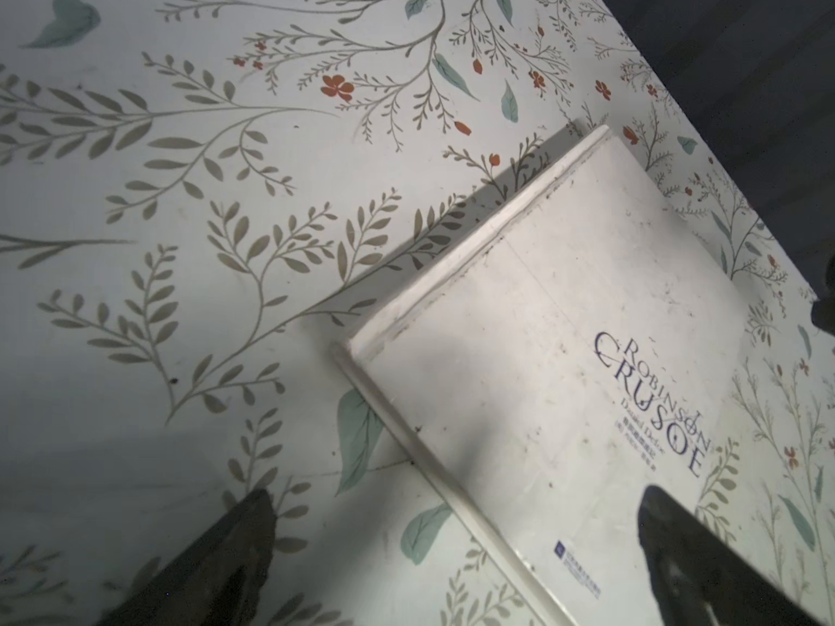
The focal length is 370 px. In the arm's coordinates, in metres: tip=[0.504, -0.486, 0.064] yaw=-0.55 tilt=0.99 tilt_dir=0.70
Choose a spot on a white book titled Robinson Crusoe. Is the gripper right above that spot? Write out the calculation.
White book titled Robinson Crusoe: at (554, 339)
Spot straight below the gripper: (401, 506)
Offset right in the picture ~ 0.059 m
Offset up in the picture ~ 0.059 m
Picture right, in the arm's axes = (cos(yaw), sin(yaw)) = (cos(-0.55), sin(-0.55)) = (0.853, -0.523)
Picture up, in the arm's axes = (-sin(yaw), cos(yaw)) = (0.523, 0.853)
Move = offset right * picture right + offset up * picture up = 0.059 * (0.853, -0.523) + 0.059 * (0.523, 0.853) = (0.081, 0.019) m
Goal = tip + move = (0.504, -0.486) + (0.081, 0.019) = (0.585, -0.467) m
Length of the move = sqrt(0.081**2 + 0.019**2) = 0.083 m
Lined up (within 0.02 m)? 0.083 >= 0.02, so no
